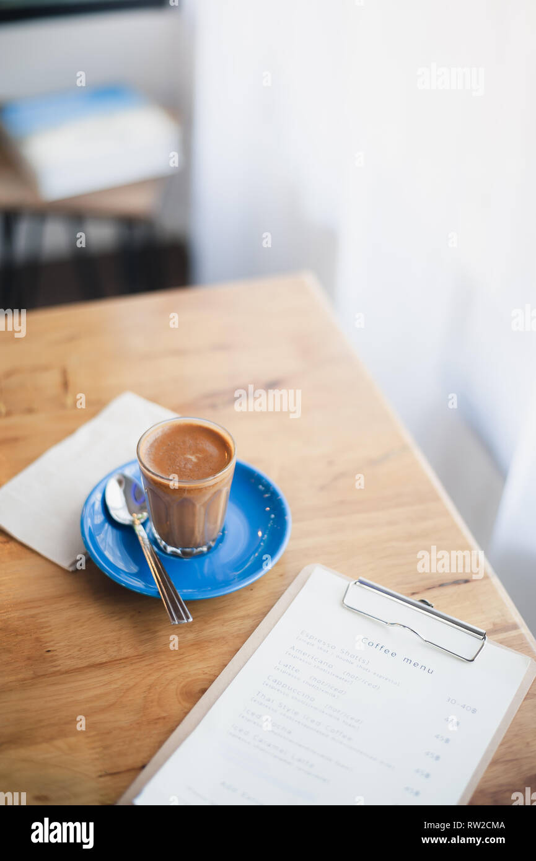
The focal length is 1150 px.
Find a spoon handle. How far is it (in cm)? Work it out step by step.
Location: (163, 580)
Opposite edges: (134, 522), (182, 622)
Span in the image = sqrt((182 - 134)^2 + (622 - 522)^2) = 111 px
Actual span ≈ 7.4 cm
Distance from the camera = focal length * actual span / span in the image = 1150 * 7.4 / 111 = 76.7 cm
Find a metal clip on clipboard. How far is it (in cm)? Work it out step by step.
Location: (414, 618)
Opposite edges: (347, 589), (482, 647)
Span in the image = sqrt((482 - 347)^2 + (647 - 589)^2) = 147 px
Actual span ≈ 9.8 cm
Distance from the camera = focal length * actual span / span in the image = 1150 * 9.8 / 147 = 76.7 cm
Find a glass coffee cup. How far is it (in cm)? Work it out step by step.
Location: (186, 481)
Opposite edges: (186, 417), (188, 555)
Span in the image = sqrt((188 - 186)^2 + (555 - 417)^2) = 138 px
Actual span ≈ 9.5 cm
Distance from the camera = focal length * actual span / span in the image = 1150 * 9.5 / 138 = 79.2 cm
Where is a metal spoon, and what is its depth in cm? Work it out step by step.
Location: (134, 516)
Opposite edges: (114, 474), (182, 620)
Span in the image = sqrt((182 - 114)^2 + (620 - 474)^2) = 161 px
Actual span ≈ 11.5 cm
Distance from the camera = focal length * actual span / span in the image = 1150 * 11.5 / 161 = 82.1 cm
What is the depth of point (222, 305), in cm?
107.8
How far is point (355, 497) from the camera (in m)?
0.866
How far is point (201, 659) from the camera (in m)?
0.749
